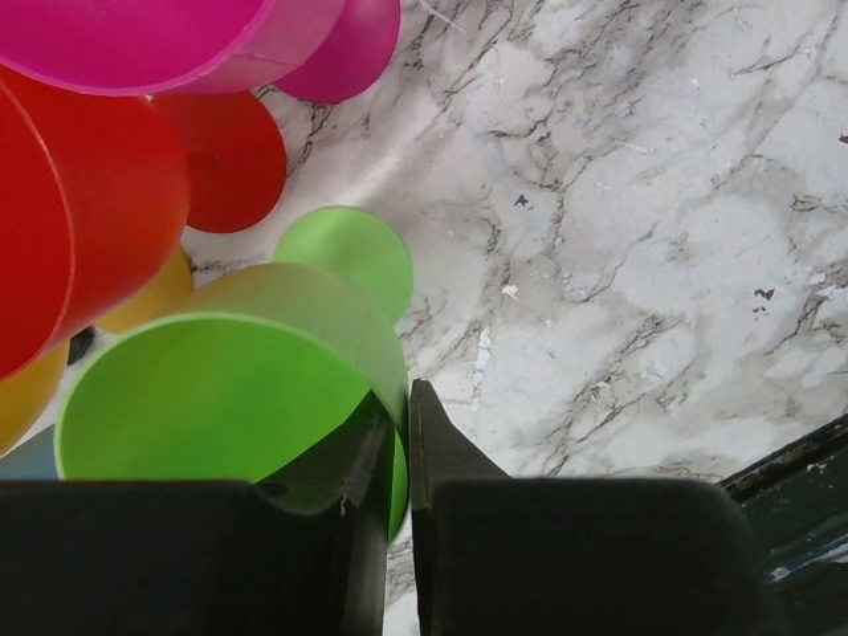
If this picture were rotated 90 degrees counterclockwise, which of the red cup at (96,192) or the magenta cup at (104,47) would be further left? Format: JSON
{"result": "the magenta cup"}
If the items were listed from top to bottom as they appear in the image, would the magenta cup at (104,47) come after the red cup at (96,192)? Format: JSON
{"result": "no"}
